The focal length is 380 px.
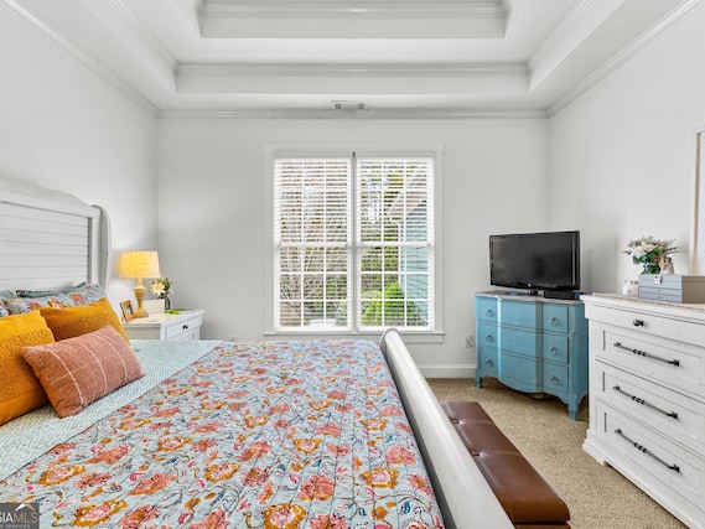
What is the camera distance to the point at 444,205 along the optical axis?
12.6 feet

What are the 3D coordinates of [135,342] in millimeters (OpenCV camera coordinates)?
(-1359, 489, 2395)

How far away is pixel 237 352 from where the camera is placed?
7.17ft

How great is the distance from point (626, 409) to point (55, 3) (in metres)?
3.92

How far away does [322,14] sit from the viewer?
9.26 feet

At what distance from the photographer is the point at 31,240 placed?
6.95 feet

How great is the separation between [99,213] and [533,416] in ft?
11.7

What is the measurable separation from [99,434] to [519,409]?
295cm

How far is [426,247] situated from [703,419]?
251 cm

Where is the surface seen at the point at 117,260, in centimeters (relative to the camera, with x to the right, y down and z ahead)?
(-193, -3, 313)

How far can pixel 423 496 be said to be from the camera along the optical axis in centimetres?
83

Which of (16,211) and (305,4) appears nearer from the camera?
(16,211)

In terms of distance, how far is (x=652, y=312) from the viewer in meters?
1.88

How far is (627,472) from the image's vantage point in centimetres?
204

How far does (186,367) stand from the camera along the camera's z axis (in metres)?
1.89

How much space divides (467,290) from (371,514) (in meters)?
3.28

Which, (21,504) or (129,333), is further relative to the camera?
(129,333)

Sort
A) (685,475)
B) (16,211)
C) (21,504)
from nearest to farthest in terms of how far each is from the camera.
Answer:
(21,504) < (685,475) < (16,211)

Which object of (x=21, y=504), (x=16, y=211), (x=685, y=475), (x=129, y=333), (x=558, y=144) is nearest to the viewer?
(x=21, y=504)

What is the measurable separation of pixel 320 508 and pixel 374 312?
3.09 m

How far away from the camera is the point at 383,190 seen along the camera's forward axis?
3.83 meters

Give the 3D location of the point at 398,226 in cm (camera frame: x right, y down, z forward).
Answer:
(47, -39, 386)
